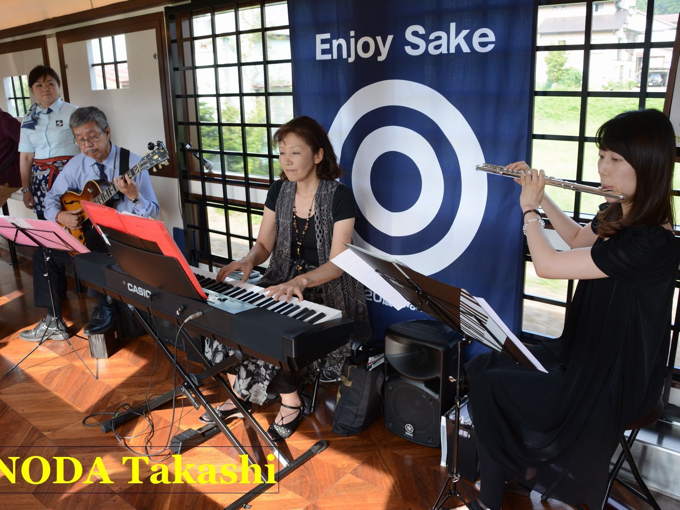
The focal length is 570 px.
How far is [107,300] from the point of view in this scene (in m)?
3.66

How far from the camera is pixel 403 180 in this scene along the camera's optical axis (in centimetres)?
275

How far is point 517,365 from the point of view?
2018mm

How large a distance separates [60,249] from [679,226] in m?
3.26

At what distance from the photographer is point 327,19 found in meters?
2.84

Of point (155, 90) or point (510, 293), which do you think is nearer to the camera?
point (510, 293)

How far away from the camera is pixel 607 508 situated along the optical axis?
213 centimetres

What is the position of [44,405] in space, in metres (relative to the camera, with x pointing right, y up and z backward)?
(-1.55, -0.79, -3.02)

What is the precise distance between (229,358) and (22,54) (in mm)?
4567

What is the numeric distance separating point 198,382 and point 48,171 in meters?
2.58

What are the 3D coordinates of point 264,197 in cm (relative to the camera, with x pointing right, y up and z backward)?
(-49, 37, -368)

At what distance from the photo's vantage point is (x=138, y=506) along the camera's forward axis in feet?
7.39

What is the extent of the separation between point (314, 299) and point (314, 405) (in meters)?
0.57

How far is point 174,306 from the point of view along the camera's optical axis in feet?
7.10

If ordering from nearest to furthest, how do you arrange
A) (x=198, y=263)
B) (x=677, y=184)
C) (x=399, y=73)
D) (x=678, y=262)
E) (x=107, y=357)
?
(x=678, y=262)
(x=677, y=184)
(x=399, y=73)
(x=107, y=357)
(x=198, y=263)

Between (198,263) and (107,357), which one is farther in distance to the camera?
(198,263)

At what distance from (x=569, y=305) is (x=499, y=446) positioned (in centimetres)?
91

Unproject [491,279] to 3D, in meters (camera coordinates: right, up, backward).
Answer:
(0.67, -0.11, -2.54)

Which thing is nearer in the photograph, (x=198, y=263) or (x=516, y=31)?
(x=516, y=31)

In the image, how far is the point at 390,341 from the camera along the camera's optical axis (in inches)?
100

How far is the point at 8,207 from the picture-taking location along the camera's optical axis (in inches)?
240

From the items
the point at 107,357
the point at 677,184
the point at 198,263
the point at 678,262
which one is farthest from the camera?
the point at 198,263

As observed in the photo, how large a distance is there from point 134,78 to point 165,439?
267 cm
